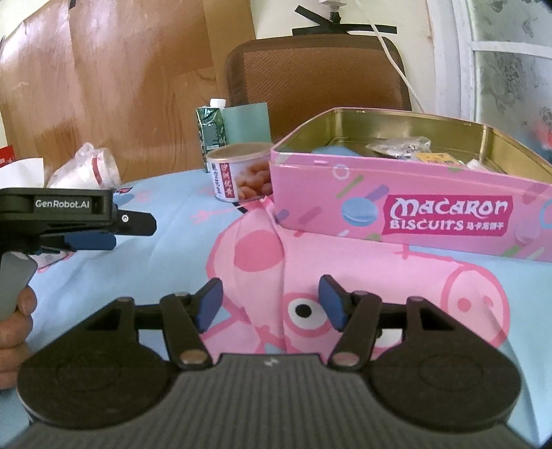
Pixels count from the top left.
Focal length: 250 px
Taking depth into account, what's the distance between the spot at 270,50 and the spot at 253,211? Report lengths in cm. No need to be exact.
around 33cm
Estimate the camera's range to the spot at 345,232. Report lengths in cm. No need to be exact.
around 20cm
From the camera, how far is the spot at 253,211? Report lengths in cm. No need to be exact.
around 26cm
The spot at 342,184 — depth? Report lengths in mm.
around 183mm
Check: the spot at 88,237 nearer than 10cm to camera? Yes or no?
no
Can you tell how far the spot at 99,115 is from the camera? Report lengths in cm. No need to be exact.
around 44cm
